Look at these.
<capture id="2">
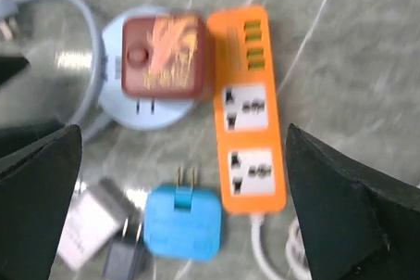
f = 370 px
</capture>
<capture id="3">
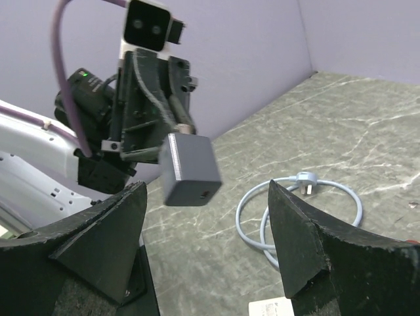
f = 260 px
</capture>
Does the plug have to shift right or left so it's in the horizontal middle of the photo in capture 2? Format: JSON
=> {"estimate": "right"}
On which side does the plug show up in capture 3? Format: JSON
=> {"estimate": "right"}
